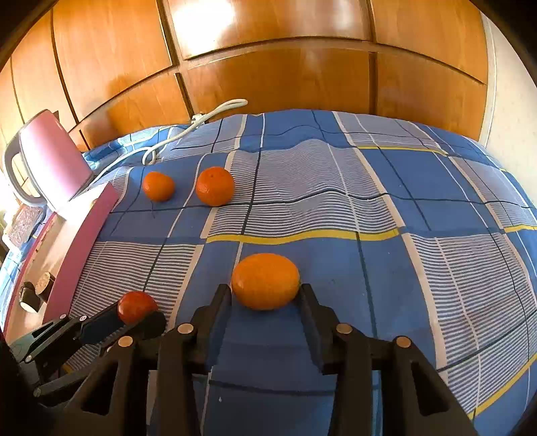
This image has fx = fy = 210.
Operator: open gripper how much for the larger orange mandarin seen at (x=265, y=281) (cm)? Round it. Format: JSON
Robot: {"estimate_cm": 4}
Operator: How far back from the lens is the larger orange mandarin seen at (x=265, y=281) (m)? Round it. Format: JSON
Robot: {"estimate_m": 0.11}
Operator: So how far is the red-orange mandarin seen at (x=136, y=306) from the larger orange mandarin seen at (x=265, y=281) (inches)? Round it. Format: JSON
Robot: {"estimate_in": 4}
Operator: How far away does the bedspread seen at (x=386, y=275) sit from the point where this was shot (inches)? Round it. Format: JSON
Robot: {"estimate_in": 5}
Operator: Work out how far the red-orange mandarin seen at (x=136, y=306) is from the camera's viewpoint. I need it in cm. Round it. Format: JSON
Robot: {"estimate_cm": 12}
